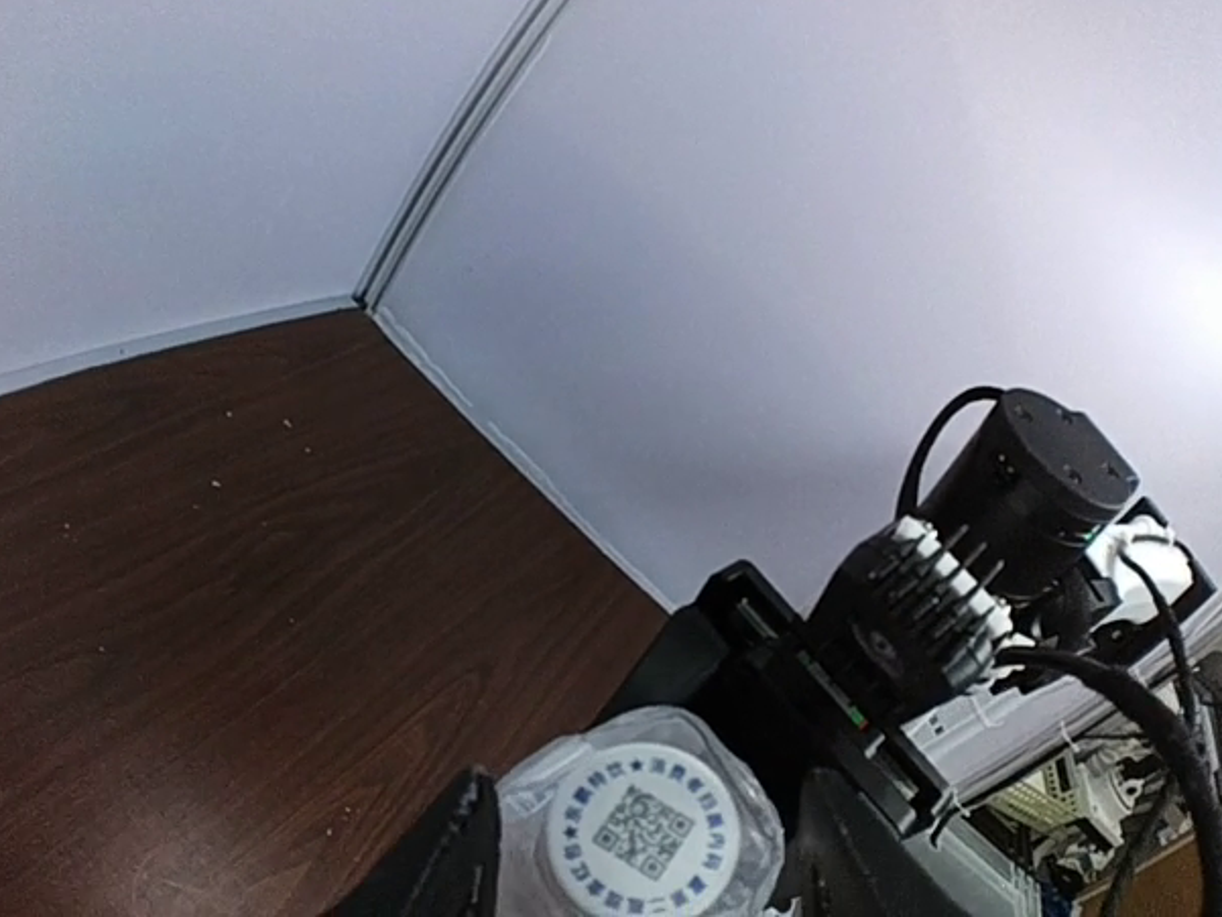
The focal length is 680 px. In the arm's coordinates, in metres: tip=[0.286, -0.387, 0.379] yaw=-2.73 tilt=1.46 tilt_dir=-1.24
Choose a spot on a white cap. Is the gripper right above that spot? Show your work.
White cap: at (645, 826)
Where the gripper would land: (649, 804)
Offset right in the picture: about -0.002 m
Offset up in the picture: about -0.004 m
Picture right, in the arm's axes = (cos(yaw), sin(yaw)) = (cos(-2.73), sin(-2.73)) = (-0.916, -0.400)
Picture up, in the arm's axes = (-sin(yaw), cos(yaw)) = (0.400, -0.916)
Move = offset right * picture right + offset up * picture up = -0.002 * (-0.916, -0.400) + (-0.004) * (0.400, -0.916) = (0.000, 0.004) m
Target = tip + move = (0.286, -0.387) + (0.000, 0.004) = (0.286, -0.383) m
Length of the move = sqrt(0.000^2 + 0.004^2) = 0.004 m
Lined up (within 0.02 m)? 0.004 < 0.02, so yes
